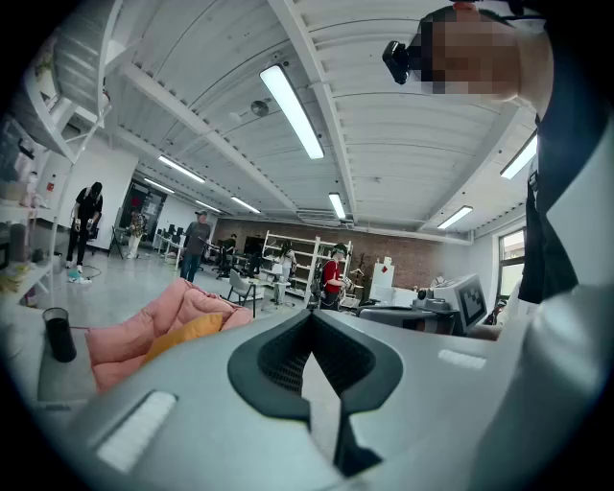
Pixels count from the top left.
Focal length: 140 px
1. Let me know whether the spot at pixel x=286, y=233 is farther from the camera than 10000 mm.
No
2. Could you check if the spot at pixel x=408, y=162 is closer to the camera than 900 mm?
No
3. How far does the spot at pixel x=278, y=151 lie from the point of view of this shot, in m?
Approximately 2.259 m.
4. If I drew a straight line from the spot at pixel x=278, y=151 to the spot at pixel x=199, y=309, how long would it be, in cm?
I'd say 250.8 cm.
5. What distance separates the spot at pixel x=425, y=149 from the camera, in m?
1.441 m from the camera.
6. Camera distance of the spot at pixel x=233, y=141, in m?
About 2.066 m.
